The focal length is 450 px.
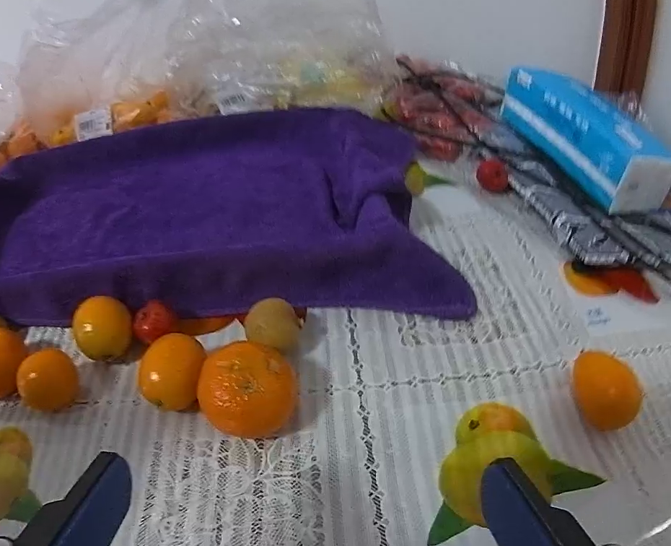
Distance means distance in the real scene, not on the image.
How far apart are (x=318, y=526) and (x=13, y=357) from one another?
0.180 meters

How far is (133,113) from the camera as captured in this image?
41.0cm

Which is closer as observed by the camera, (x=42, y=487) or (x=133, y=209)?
(x=42, y=487)

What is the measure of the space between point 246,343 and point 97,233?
0.188 meters

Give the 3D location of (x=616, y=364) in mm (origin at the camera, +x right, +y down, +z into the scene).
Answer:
(136, 38, 180)

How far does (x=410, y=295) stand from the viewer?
0.773 ft

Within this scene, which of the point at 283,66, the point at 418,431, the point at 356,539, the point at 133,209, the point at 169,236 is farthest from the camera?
the point at 283,66

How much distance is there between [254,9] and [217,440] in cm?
31.6

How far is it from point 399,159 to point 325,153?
0.198 ft

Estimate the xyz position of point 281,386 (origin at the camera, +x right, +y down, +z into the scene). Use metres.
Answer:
(-0.022, 0.046, 0.175)

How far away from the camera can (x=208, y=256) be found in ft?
0.724

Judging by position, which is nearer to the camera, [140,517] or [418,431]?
[140,517]

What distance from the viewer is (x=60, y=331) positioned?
230 millimetres

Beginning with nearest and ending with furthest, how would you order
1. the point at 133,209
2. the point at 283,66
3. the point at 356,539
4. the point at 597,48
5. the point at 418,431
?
the point at 356,539, the point at 418,431, the point at 133,209, the point at 283,66, the point at 597,48

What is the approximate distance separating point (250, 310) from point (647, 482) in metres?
0.224

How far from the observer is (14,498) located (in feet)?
0.481

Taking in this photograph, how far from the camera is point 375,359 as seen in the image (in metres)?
0.216

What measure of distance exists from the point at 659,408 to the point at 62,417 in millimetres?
317

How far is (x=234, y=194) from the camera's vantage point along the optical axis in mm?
327

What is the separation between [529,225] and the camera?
306mm

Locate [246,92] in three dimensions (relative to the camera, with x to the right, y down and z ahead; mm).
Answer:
(-78, -168, 380)

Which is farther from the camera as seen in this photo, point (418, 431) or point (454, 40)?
point (454, 40)

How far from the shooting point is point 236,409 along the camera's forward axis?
6.59 inches
